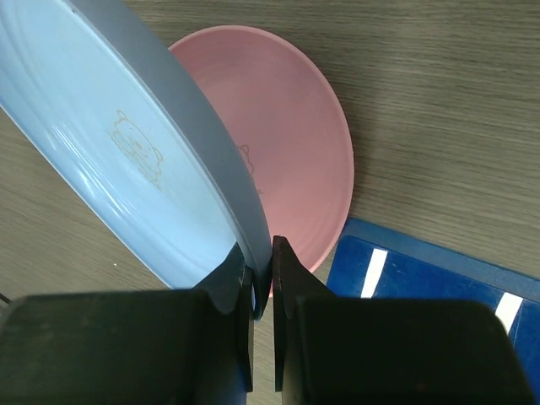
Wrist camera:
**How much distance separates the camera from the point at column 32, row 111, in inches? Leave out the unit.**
7.1

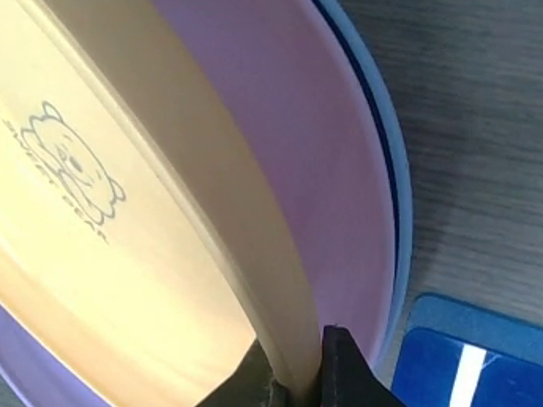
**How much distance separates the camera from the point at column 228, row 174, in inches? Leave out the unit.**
3.7

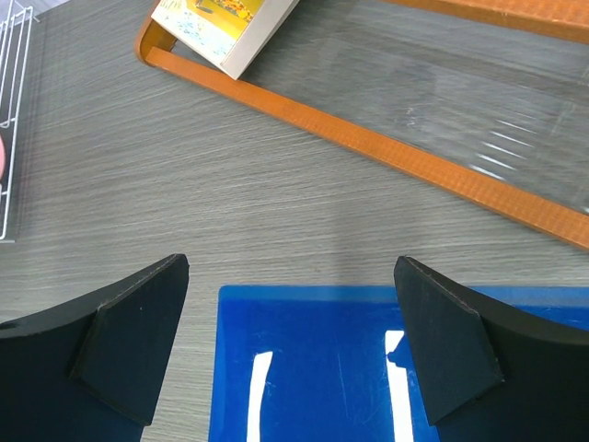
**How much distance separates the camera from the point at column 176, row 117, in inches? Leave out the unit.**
16.3

